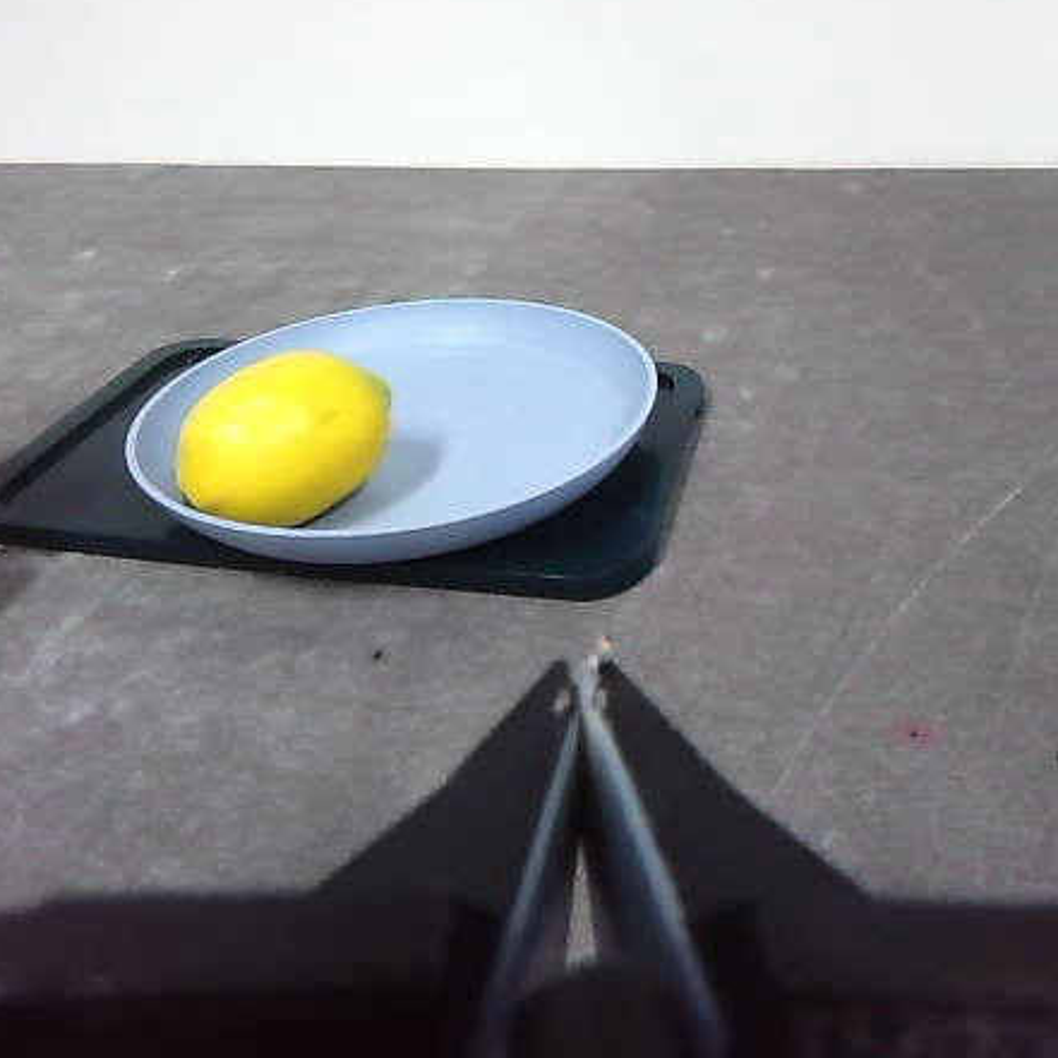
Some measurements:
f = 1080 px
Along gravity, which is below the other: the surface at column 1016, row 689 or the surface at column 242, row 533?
The surface at column 1016, row 689.
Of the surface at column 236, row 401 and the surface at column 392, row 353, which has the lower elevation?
The surface at column 392, row 353.
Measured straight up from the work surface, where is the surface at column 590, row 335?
1.1 inches.
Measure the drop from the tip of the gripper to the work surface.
5.0 inches.
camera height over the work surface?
8.6 inches.
